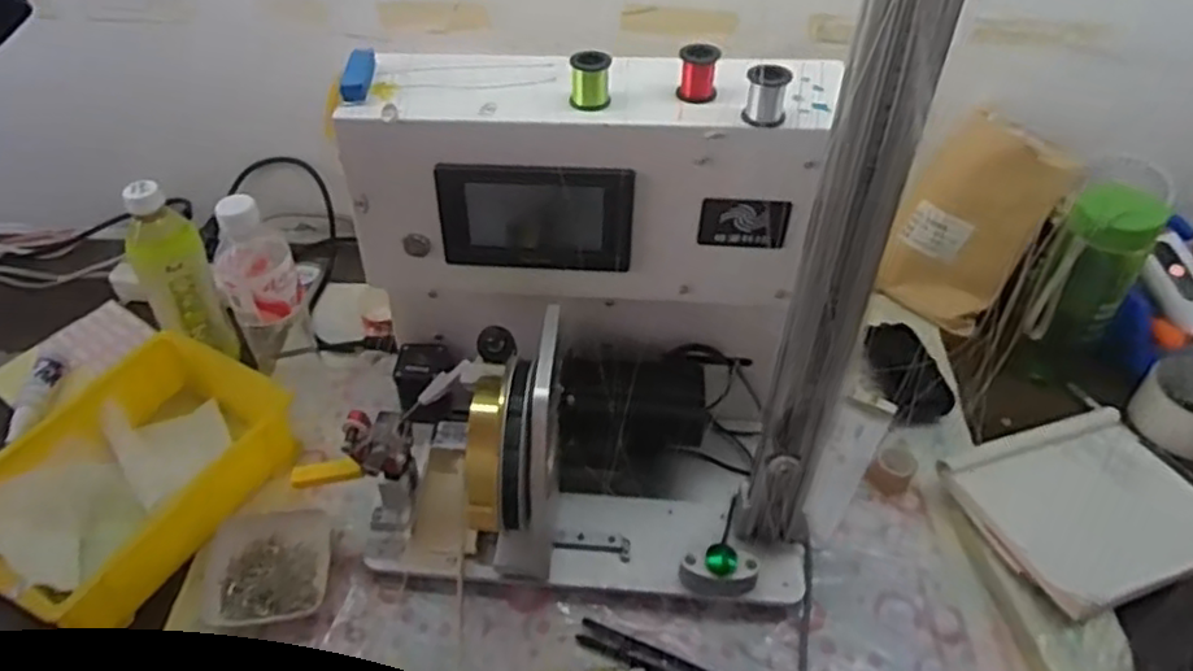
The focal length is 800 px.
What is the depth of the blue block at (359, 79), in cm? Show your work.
Endpoints: (364, 48), (350, 104)
Actual size: about 4.1 cm
Size in pixels = sqrt((364 - 350)^2 + (104 - 48)^2) = 58 px
Depth = focal length * actual size / size in pixels = 800 * 4.1 / 58 = 56.6 cm
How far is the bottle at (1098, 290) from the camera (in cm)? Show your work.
Endpoints: (1136, 187), (1031, 379)
Actual size: about 20.2 cm
Size in pixels = sqrt((1136 - 1031)^2 + (379 - 187)^2) = 219 px
Depth = focal length * actual size / size in pixels = 800 * 20.2 / 219 = 73.8 cm
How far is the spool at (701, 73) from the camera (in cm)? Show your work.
Endpoints: (698, 42), (698, 103)
Actual size: about 4.1 cm
Size in pixels = 103 - 42 = 61 px
Depth = focal length * actual size / size in pixels = 800 * 4.1 / 61 = 53.8 cm
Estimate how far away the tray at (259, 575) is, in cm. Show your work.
Endpoints: (205, 569), (329, 569)
Actual size: about 10.1 cm
Size in pixels = 329 - 205 = 124 px
Depth = focal length * actual size / size in pixels = 800 * 10.1 / 124 = 65.2 cm
